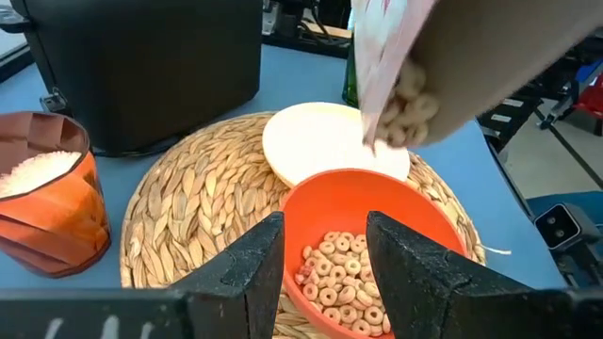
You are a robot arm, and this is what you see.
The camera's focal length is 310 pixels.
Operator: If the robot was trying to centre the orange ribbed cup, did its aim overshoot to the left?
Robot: no
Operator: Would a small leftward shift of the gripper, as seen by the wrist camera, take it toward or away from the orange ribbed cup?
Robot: toward
